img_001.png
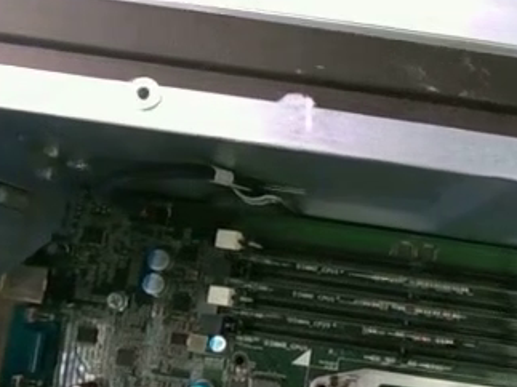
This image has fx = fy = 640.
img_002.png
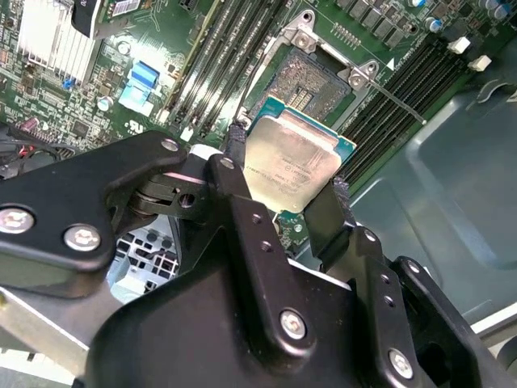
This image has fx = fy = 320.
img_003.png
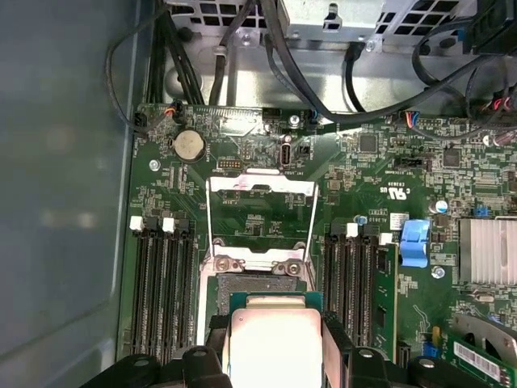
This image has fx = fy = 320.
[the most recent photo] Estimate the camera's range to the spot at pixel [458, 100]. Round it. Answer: About 9 inches
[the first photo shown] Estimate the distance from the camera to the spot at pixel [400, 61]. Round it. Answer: About 4 inches
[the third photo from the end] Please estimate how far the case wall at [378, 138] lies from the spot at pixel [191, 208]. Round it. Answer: About 6 inches
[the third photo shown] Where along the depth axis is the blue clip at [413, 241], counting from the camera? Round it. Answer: About 8 inches
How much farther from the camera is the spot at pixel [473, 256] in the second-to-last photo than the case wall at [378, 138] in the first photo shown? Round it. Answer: 3 inches
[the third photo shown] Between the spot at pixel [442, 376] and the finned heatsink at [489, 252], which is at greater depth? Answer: The finned heatsink at [489, 252]
